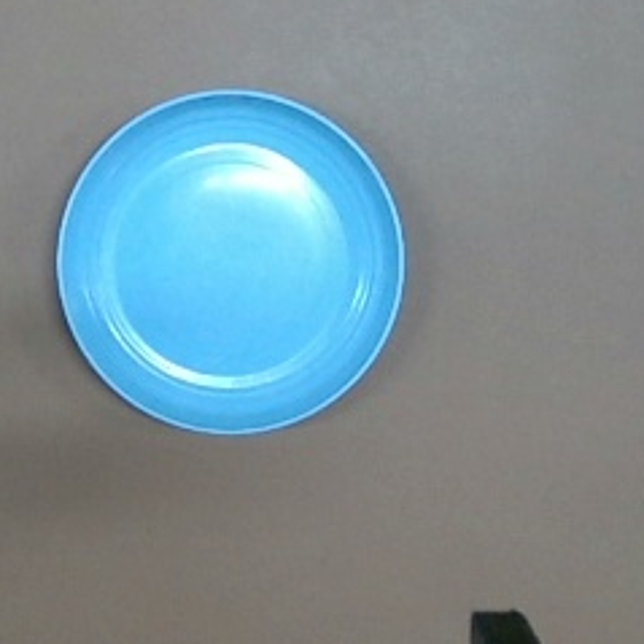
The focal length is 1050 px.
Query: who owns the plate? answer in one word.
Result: unknown
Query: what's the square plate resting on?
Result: the plate is actually round, and it's on a plain greyish-brown surface.
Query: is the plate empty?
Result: yes, it's empty
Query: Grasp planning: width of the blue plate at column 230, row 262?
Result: 198 mm
